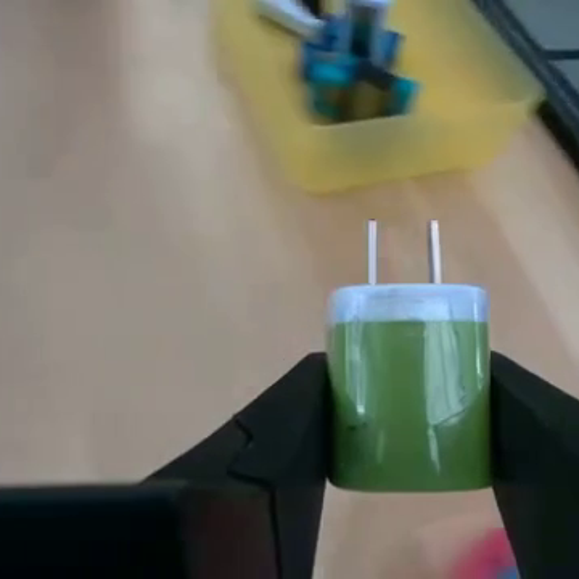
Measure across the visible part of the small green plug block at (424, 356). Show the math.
Physical span ≈ 2.9 cm
Edge pixels: (327, 356), (488, 356)
Span in the image = 488 − 327 = 161 px
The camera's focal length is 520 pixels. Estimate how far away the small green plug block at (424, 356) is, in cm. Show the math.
Distance from the camera = focal length × physical span ÷ span in the image = 520 × 2.9 ÷ 161 = 9.4 cm
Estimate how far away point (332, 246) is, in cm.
34.5
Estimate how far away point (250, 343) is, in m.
0.30
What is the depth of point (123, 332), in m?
0.29
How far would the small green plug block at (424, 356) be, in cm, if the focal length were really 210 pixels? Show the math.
Distance from the camera = focal length × physical span ÷ span in the image = 210 × 2.9 ÷ 161 = 3.8 cm
